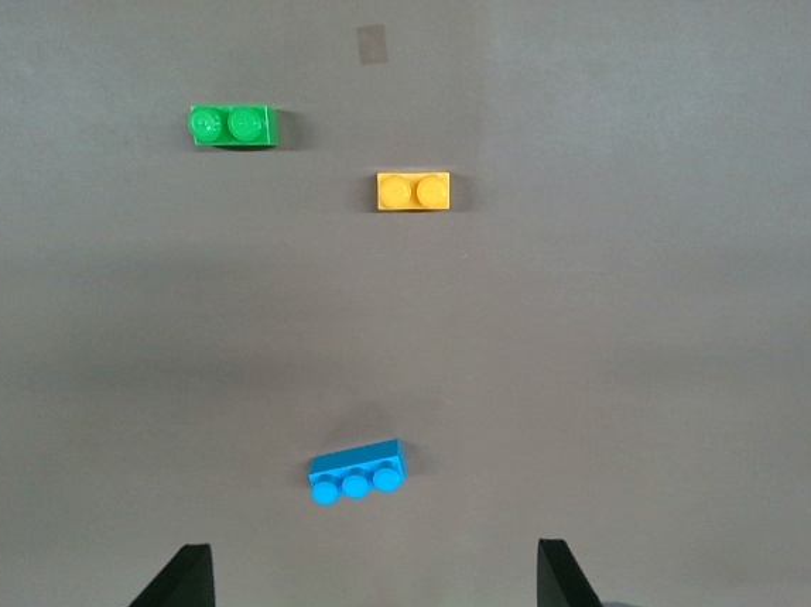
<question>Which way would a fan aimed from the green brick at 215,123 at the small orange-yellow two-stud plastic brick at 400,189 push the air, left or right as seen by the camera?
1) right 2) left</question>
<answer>1</answer>
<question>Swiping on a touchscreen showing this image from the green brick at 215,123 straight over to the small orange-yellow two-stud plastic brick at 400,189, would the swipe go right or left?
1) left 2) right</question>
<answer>2</answer>
